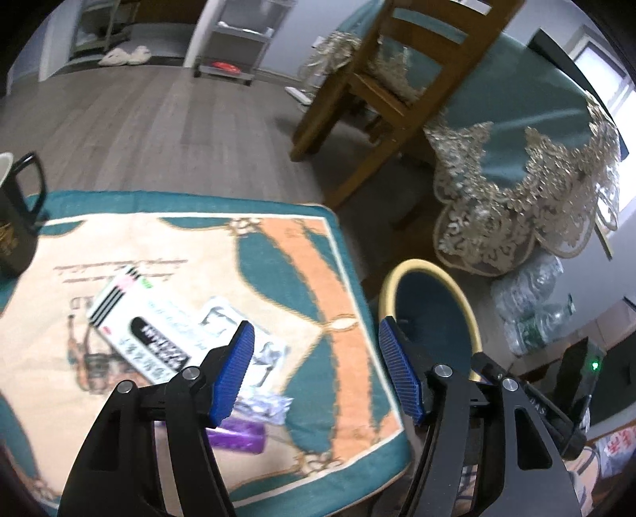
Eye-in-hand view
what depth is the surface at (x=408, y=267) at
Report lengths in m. ~0.37 m.
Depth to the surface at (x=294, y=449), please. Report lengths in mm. ~188 mm.
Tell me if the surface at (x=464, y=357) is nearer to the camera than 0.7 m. Yes.
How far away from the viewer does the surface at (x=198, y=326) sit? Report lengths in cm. ~19 cm.
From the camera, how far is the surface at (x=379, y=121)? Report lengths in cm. ~147 cm.
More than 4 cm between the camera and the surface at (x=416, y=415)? Yes.
